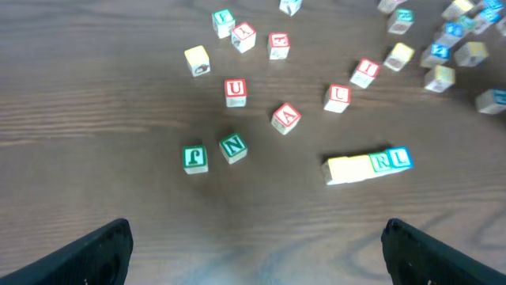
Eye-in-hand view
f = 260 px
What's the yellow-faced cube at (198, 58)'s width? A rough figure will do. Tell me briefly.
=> My estimate is 3 cm.
